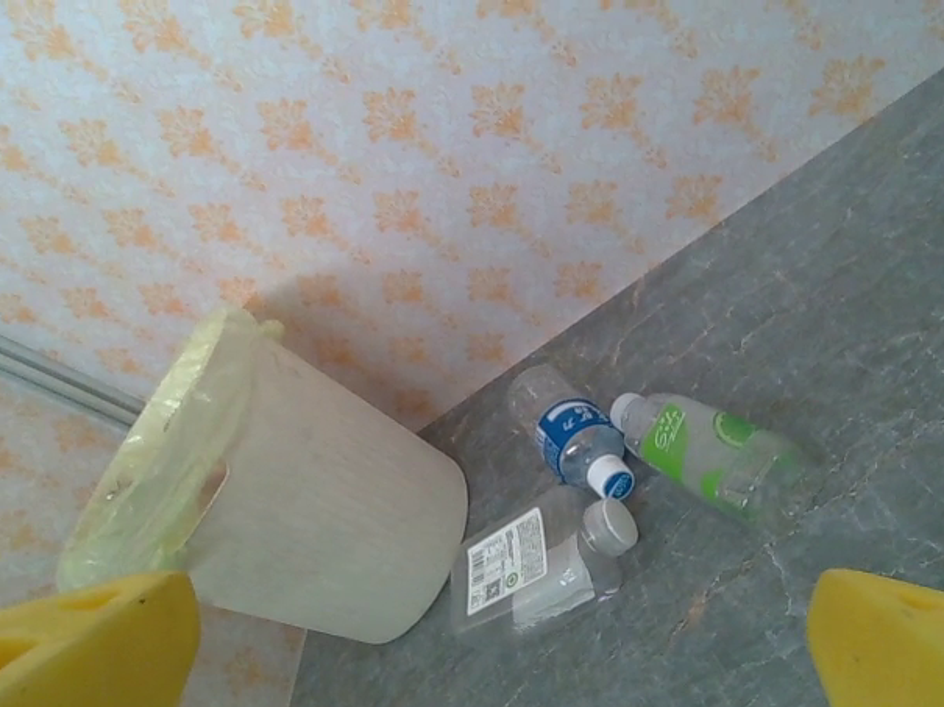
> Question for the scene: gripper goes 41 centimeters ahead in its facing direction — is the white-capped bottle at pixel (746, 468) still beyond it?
no
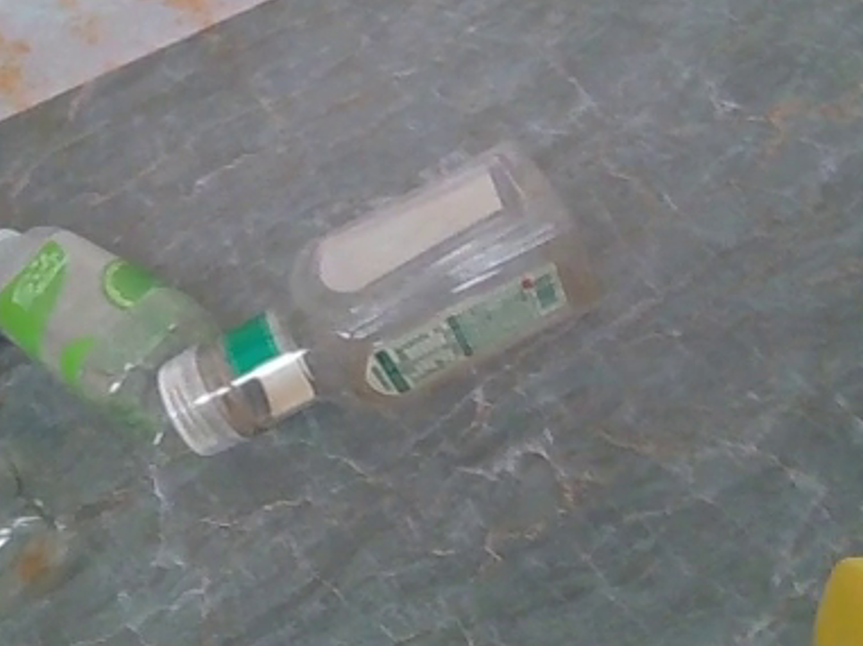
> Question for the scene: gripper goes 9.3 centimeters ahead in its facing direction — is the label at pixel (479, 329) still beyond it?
yes
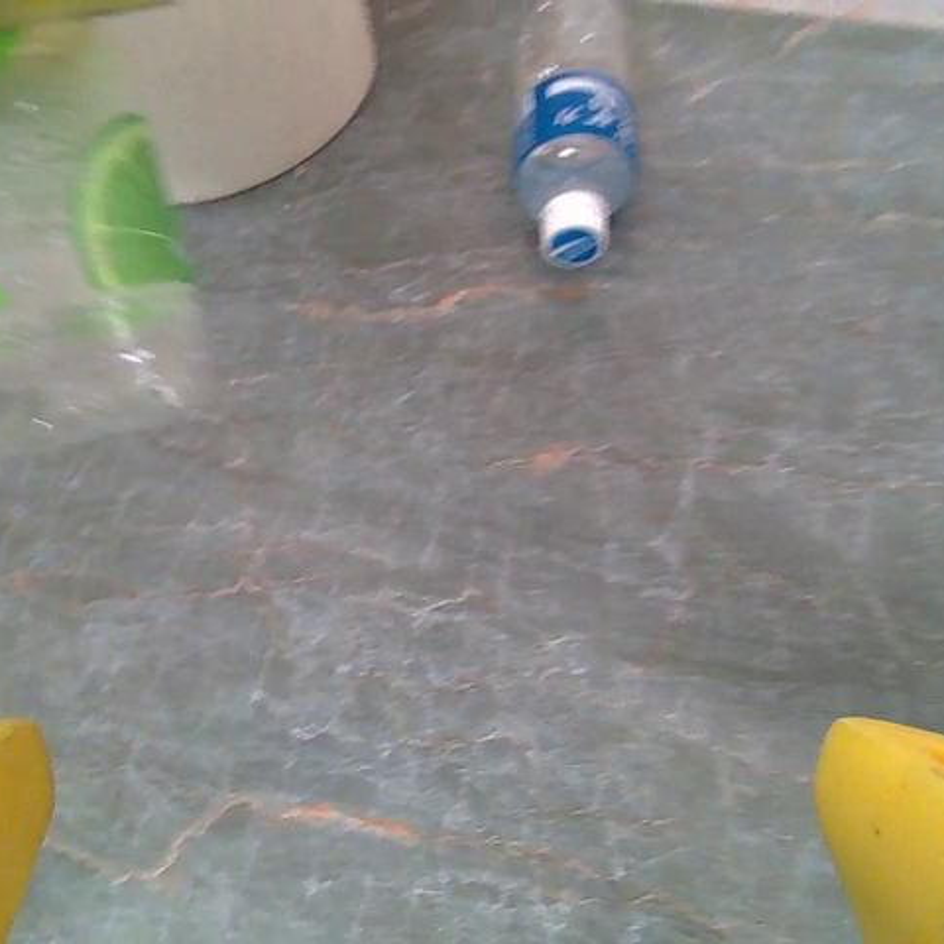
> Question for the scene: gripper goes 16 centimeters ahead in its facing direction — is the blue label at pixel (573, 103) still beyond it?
yes
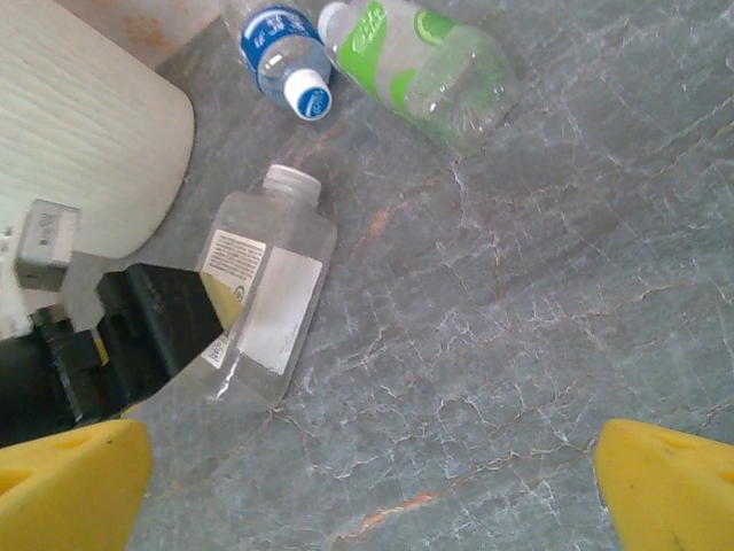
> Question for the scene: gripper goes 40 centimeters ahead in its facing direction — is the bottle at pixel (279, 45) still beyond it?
no
